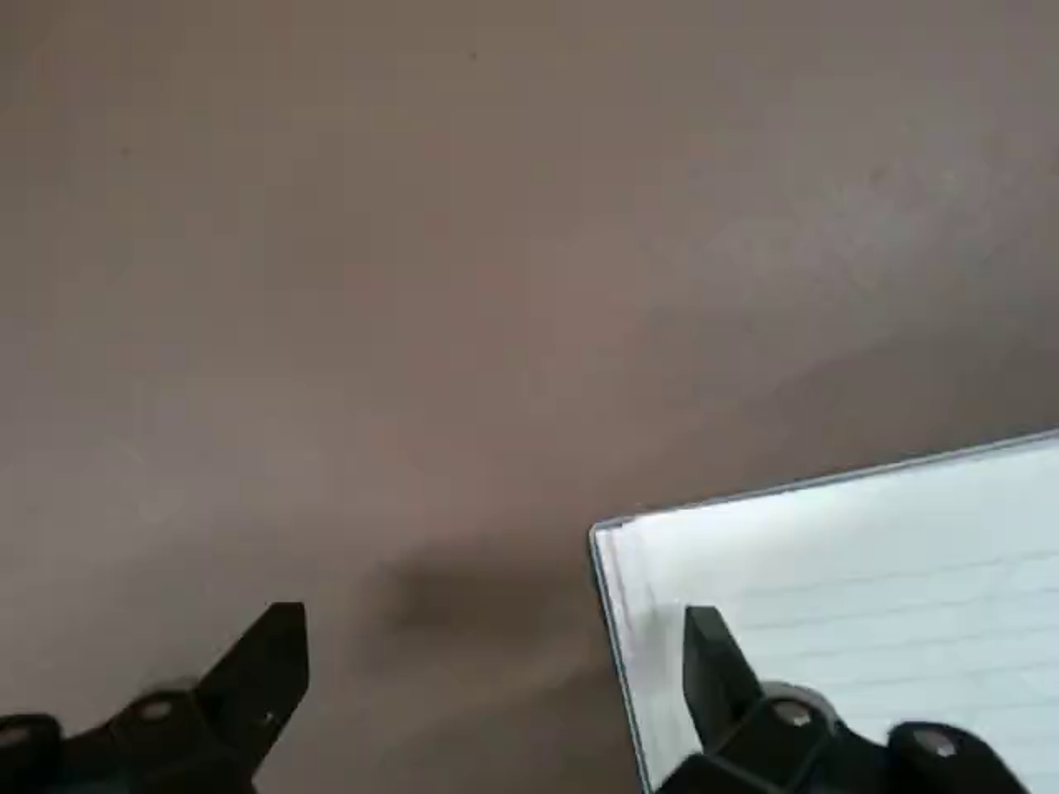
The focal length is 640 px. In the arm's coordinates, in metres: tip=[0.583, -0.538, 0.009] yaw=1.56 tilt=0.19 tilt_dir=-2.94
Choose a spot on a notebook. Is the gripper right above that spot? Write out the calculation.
Notebook: pixel (896, 588)
Going straight down, the gripper lands at: (505, 597)
Offset right in the image ≈ 0.097 m
Offset up in the image ≈ 0.006 m
Image right, in the arm's axes = (cos(yaw), sin(yaw)) = (cos(1.56), sin(1.56)) = (0.011, 1.000)
Image up, in the arm's axes = (-sin(yaw), cos(yaw)) = (-1.000, 0.011)
Move = offset right * image right + offset up * image up = 0.097 * (0.011, 1.000) + 0.006 * (-1.000, 0.011) = (-0.005, 0.097) m
Target = tip + move = (0.583, -0.538) + (-0.005, 0.097) = (0.578, -0.441) m
Length of the move = sqrt((-0.005)^2 + 0.097^2) = 0.097 m
Lined up (within 0.02 m)? 0.097 >= 0.02, so no
